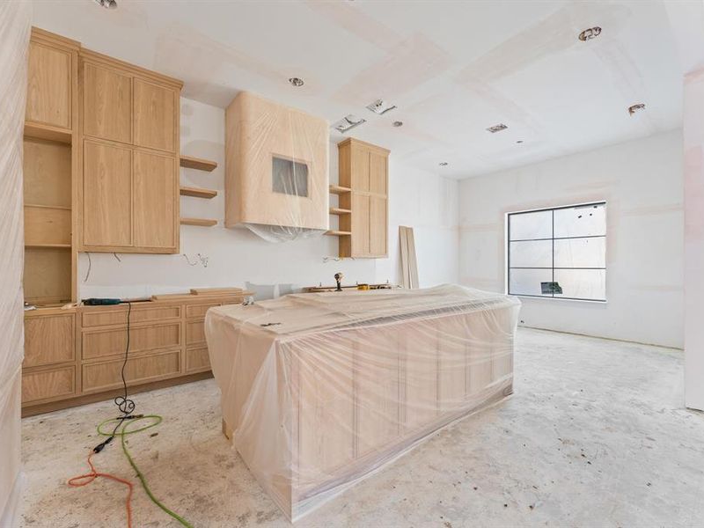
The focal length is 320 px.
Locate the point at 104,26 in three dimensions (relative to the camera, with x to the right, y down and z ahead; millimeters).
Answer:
(-1915, -1843, 2553)

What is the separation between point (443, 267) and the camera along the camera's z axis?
6514 mm

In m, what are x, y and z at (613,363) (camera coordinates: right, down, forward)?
(3.10, 1.17, 3.60)

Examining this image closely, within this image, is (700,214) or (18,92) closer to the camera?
(18,92)

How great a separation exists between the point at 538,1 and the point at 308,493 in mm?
3374

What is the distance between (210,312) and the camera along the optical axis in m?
2.21

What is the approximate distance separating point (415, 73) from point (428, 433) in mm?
3117

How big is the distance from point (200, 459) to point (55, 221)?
8.20 ft

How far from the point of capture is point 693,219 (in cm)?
241

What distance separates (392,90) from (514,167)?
361cm

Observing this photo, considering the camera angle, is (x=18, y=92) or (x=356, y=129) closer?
(x=18, y=92)

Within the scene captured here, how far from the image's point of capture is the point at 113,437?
7.27 feet

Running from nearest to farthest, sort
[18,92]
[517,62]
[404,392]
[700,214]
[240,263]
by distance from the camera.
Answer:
1. [18,92]
2. [404,392]
3. [700,214]
4. [517,62]
5. [240,263]

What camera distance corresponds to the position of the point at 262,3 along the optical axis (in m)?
2.27

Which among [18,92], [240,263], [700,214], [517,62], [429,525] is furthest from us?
[240,263]

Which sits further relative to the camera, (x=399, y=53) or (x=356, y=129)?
(x=356, y=129)

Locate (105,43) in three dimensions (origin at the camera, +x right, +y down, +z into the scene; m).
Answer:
(-2.06, -1.85, 2.76)

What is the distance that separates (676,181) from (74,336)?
7.06m

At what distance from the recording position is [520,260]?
730 cm

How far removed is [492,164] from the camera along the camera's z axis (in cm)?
566

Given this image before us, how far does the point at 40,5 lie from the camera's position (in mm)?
2333

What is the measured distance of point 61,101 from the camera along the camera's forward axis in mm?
2719

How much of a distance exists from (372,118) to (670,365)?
456cm
